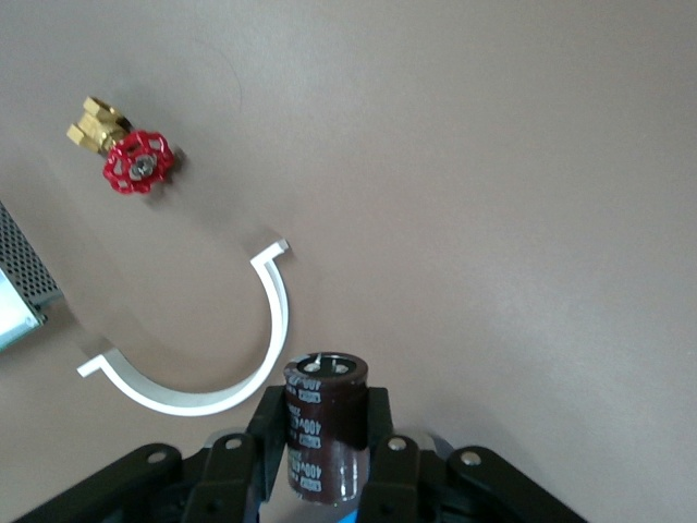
which one is more distant the brown electrolytic capacitor seen at 325,414 or the red-handled brass valve seen at 134,163
Answer: red-handled brass valve
How far is the spot at 156,173 located from the brown electrolytic capacitor seen at 325,414? Give it in millimeters. Digits only.
Answer: 255
How far from the camera would you say the spot at 156,173 is? Give it in millimeters. Digits only.
Answer: 315
So how far is the grey metal box seen at 16,288 from the red-handled brass valve seen at 134,163? Give it in millimeters. Digits only.
Answer: 137
So how far away from us is the grey metal box seen at 16,288 in this picture? Give it in millimeters. Digits only.
Answer: 316
In this picture, how far from the camera is the spot at 520,441? Give it in millimeters. Digits only.
Answer: 357
